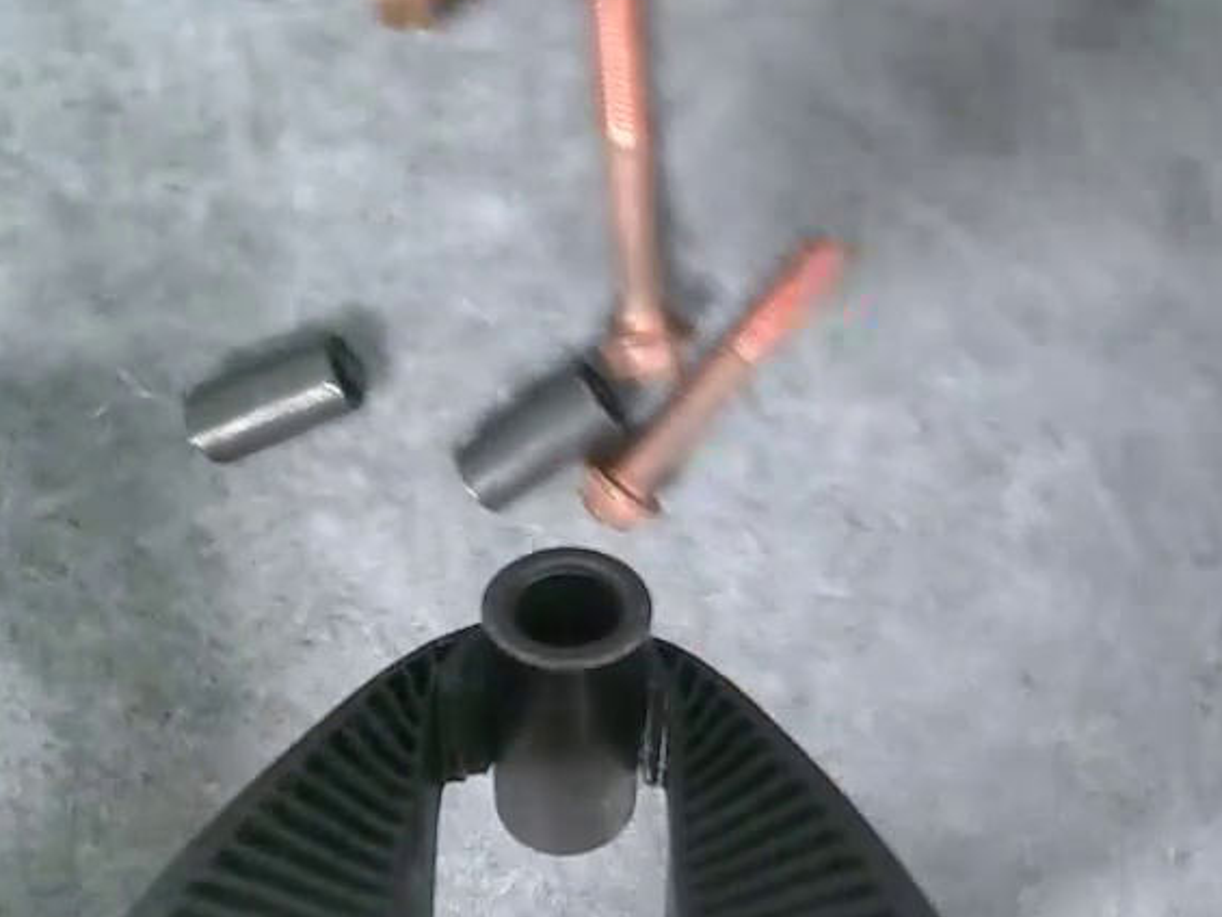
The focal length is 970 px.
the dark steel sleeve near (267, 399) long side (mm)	39
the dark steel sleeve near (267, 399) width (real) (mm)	18
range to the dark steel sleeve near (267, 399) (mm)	202
